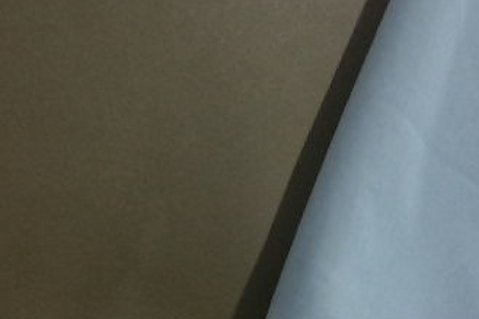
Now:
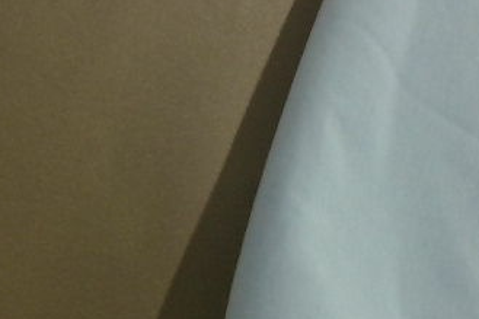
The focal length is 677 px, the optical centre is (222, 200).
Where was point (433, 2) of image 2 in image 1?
[460, 73]
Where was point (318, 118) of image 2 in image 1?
[352, 186]
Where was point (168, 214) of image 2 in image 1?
[214, 279]
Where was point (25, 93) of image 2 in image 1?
[90, 172]
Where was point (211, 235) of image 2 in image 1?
[254, 297]
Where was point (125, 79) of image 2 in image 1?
[179, 156]
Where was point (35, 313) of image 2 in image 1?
out of view
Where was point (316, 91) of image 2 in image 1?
[351, 160]
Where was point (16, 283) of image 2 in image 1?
out of view
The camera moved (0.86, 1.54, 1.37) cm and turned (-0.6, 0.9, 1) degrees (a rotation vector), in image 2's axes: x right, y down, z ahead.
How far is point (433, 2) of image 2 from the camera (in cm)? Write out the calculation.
Match in image 1: (460, 73)
Lens distortion: small
Corrected for the turn = (460, 73) rotated by (0.6, -0.9, -1) degrees = (446, 62)
Parallax in y = 62 - 2 = 60 px
Pixels from centre = 62 - 200 = -138 px
Depth = (focal length * move down - pixels from centre * move ahead) / parallax = (677 * 1.54 - (-138) * 1.37) / 60 = (1042.58 - (-189.06)) / 60 = 1231.64 / 60 = 20.5 cm
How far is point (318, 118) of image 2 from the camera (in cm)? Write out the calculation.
Match in image 1: (352, 186)
Lens distortion: small
Corrected for the turn = (352, 186) rotated by (0.6, -0.9, -1) degrees = (341, 177)
Parallax in y = 177 - 118 = 59 px
Pixels from centre = 177 - 200 = -23 px
Depth = (focal length * move down - pixels from centre * move ahead) / parallax = (677 * 1.54 - (-23) * 1.37) / 59 = (1042.58 - (-31.51)) / 59 = 1074.09 / 59 = 18.2 cm
